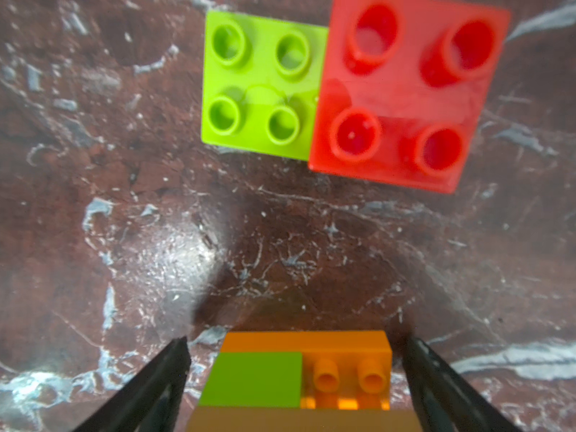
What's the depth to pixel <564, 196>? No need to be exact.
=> approximately 8 cm
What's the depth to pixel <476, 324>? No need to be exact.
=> approximately 9 cm
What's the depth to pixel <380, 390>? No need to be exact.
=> approximately 9 cm
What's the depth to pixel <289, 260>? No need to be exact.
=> approximately 9 cm
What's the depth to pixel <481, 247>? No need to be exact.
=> approximately 8 cm
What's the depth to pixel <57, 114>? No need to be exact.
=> approximately 8 cm
